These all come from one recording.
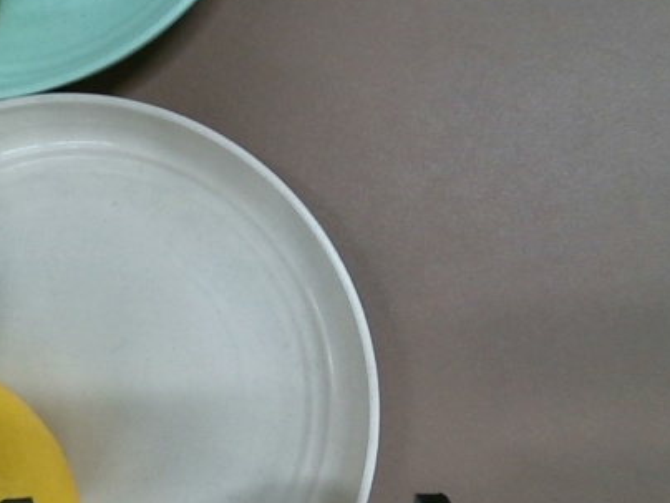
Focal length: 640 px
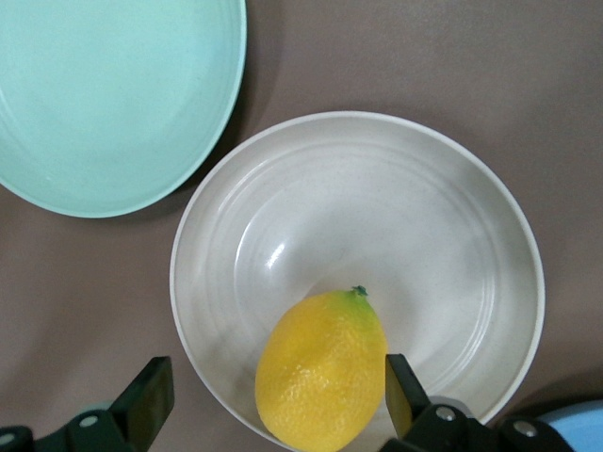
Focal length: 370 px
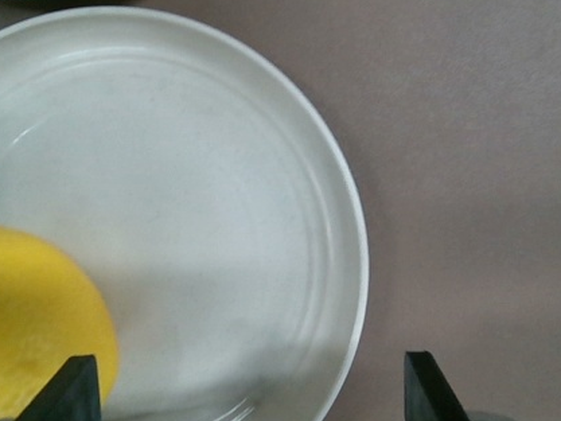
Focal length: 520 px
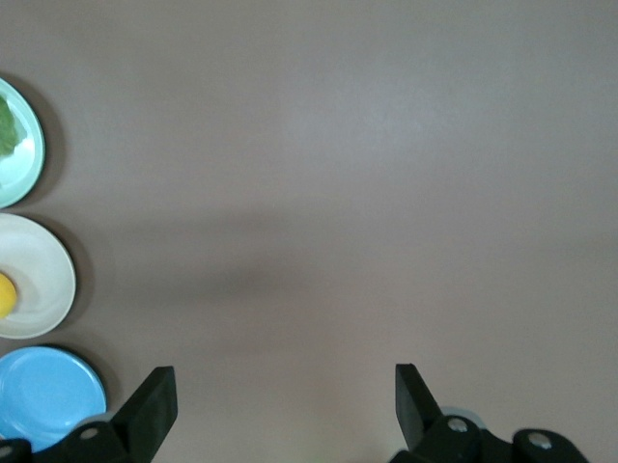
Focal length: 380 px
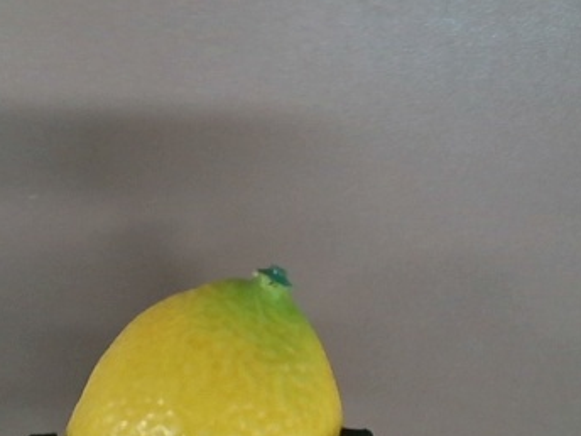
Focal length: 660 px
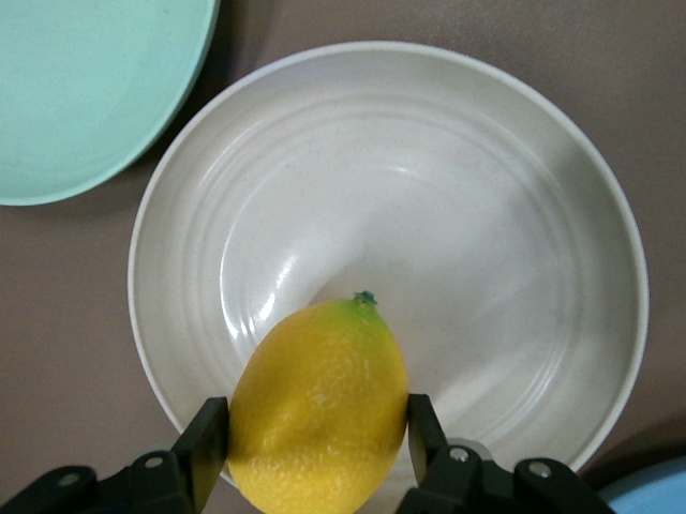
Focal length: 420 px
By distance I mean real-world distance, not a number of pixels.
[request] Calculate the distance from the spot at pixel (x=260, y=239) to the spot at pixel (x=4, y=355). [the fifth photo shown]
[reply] approx. 11.5 centimeters
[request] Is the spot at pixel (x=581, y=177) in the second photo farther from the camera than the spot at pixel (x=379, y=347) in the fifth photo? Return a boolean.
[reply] false
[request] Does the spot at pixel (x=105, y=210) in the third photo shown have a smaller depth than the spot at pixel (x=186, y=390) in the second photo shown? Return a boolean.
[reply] true
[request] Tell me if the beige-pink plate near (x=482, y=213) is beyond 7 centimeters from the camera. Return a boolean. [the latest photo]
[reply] true
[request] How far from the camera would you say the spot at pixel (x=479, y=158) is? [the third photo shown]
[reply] approx. 21.2 centimeters
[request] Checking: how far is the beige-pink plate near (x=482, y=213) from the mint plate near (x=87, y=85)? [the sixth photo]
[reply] approx. 17.7 centimeters
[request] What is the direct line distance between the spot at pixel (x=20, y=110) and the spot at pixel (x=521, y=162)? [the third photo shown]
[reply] approx. 20.5 centimeters
